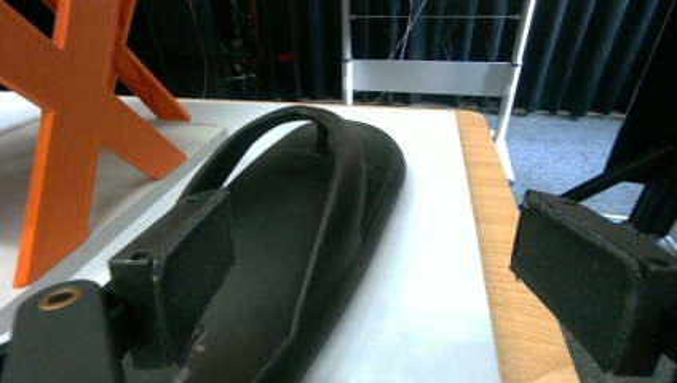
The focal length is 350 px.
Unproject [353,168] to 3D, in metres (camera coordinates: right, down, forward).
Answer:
(0.009, -0.012, 0.191)

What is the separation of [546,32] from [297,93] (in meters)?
1.379

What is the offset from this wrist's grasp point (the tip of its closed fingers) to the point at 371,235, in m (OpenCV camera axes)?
(0.009, 0.017, 0.075)

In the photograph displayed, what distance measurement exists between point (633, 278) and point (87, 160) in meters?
0.243

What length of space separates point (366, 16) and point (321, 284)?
1.961 metres

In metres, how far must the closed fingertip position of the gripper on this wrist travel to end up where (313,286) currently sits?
0.051

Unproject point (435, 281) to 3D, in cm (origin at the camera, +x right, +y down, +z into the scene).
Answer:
(5.3, 4.9, 18.9)

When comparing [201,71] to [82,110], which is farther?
[201,71]

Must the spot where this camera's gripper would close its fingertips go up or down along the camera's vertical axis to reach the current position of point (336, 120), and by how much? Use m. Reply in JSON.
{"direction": "up", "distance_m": 0.053}

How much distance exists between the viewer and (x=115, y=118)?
0.216 metres

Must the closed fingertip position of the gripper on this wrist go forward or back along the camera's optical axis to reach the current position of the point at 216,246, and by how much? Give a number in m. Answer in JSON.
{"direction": "back", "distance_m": 0.025}

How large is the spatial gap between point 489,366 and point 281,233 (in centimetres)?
12.1

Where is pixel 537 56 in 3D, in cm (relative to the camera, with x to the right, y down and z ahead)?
(109.2, -73.8, 188.8)

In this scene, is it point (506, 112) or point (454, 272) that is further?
point (506, 112)

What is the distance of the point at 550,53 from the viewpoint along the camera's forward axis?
1855 millimetres

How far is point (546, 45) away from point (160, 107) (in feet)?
6.805

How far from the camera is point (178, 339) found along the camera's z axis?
2.76 inches

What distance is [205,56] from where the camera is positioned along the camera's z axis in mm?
1526

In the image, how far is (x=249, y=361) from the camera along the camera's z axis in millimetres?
134

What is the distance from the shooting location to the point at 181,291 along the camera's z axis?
2.79 inches

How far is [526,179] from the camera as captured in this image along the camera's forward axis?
1.457 meters

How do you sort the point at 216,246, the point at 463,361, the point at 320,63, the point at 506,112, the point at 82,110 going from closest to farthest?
the point at 216,246 → the point at 463,361 → the point at 82,110 → the point at 506,112 → the point at 320,63

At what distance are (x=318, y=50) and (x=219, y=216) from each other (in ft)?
6.428

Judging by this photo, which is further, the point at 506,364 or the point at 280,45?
the point at 280,45

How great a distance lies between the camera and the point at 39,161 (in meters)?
0.178

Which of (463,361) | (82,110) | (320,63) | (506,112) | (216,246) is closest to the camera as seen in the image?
(216,246)

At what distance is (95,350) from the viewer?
0.048 m
